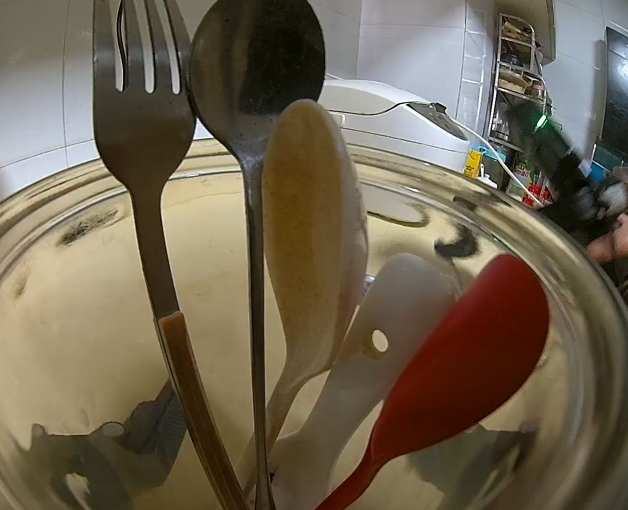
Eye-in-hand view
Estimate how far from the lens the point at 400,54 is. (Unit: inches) 23.6 in
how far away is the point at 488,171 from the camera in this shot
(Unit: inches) 29.4 in
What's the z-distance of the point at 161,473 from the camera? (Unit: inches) 4.5 in
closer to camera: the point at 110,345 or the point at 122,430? the point at 122,430
